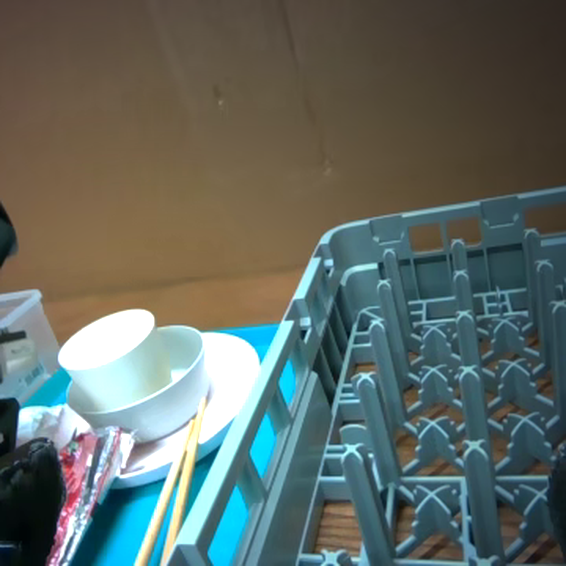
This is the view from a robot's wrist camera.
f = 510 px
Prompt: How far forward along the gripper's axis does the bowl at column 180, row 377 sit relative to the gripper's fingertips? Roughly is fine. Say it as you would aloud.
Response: twenty-five centimetres

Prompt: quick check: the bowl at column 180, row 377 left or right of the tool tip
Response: left

